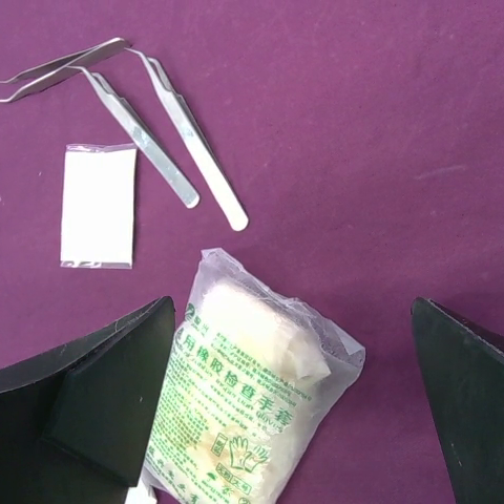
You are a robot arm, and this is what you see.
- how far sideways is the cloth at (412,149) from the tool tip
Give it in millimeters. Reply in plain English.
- For the fingers to line up with the cloth at (412,149), the hand should shift 50 millimeters to the right.
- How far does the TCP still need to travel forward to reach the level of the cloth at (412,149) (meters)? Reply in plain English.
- The along-axis distance from the fingertips to the cloth at (412,149) works out to 0.06 meters.
